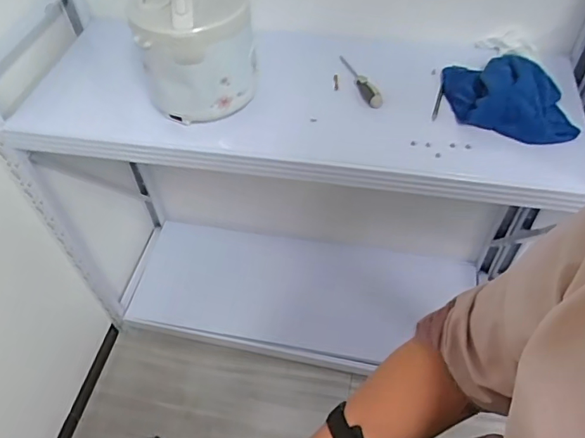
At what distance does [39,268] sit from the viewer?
4.348 ft

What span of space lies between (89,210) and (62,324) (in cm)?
38.1

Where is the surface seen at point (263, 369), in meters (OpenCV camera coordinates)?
(-0.095, 0.490, 1.603)

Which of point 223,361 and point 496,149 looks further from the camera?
point 223,361

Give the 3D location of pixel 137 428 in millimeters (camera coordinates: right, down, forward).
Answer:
(-492, 663, 1557)

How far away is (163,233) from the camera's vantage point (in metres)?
1.791

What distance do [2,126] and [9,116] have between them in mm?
373

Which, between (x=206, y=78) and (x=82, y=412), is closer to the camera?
(x=206, y=78)

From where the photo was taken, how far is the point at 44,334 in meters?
1.456

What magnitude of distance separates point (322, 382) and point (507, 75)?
108.1 centimetres

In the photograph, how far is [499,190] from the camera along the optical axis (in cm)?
83.0

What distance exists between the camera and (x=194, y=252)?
1701 millimetres

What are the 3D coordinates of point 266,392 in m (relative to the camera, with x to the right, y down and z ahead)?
(-0.083, 0.556, 1.572)

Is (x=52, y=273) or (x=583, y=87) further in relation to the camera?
(x=52, y=273)

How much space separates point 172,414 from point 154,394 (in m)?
0.120

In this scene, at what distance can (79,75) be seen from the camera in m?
1.352

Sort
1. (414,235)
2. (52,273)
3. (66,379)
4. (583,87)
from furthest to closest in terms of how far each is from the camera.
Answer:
1. (414,235)
2. (66,379)
3. (52,273)
4. (583,87)

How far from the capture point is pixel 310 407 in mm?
1537

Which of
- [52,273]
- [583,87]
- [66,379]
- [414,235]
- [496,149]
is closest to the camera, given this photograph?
[496,149]

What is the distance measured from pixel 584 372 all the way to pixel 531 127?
2.259ft

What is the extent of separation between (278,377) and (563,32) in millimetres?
1224

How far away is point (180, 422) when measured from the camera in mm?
1502

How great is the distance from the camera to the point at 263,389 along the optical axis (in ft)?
5.174
